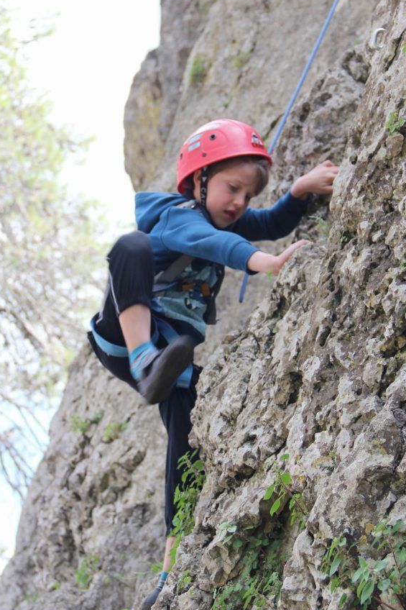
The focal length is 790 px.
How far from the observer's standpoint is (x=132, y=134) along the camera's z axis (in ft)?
30.8

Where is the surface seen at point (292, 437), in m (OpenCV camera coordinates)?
(0.32, 0.48, 2.81)

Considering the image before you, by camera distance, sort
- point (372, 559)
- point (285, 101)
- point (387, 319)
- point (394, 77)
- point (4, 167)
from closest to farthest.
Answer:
1. point (372, 559)
2. point (387, 319)
3. point (394, 77)
4. point (285, 101)
5. point (4, 167)

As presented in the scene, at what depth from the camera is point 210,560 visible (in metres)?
3.01

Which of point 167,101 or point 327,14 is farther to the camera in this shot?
point 167,101

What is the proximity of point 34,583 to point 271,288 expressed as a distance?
3429 mm

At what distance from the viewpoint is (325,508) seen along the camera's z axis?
7.64 feet

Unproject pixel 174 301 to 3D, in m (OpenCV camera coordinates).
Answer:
(-0.14, -0.02, 3.98)

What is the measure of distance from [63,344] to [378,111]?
8.44 meters

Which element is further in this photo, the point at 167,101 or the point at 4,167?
the point at 4,167

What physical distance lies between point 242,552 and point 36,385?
886cm

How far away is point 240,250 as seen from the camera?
3660 mm

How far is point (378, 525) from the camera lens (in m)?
2.11

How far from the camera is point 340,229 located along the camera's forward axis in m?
3.31

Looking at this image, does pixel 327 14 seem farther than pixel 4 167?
No

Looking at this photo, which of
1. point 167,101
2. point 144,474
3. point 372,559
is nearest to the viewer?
point 372,559

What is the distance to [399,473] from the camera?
7.29 feet

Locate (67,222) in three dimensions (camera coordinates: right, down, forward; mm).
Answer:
(-2145, -1305, 12538)

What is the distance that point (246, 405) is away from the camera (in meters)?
3.45

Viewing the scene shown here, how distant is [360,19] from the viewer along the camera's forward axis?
6423 mm

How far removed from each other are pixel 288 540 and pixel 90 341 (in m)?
1.81

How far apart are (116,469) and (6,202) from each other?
6.99 metres

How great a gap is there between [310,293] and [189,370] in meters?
1.04
